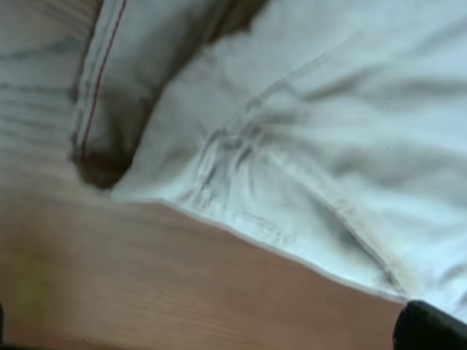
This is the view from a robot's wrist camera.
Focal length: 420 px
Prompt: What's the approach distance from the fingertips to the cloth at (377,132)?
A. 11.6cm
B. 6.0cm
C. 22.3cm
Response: A

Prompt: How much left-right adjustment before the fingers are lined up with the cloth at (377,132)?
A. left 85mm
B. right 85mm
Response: B

